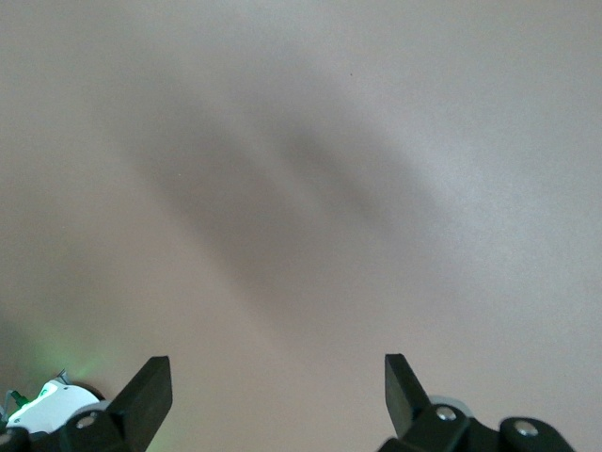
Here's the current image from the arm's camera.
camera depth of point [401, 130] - 43.2cm
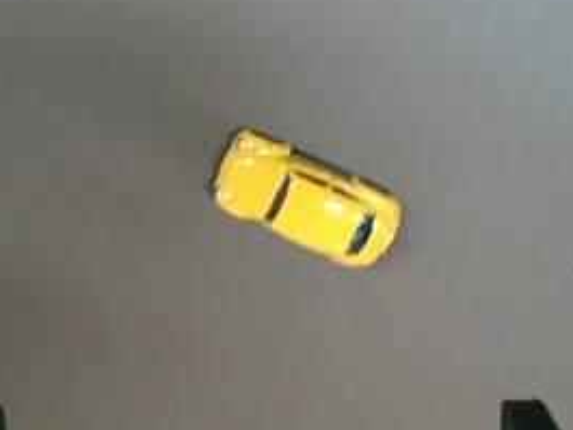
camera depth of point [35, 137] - 49.9cm
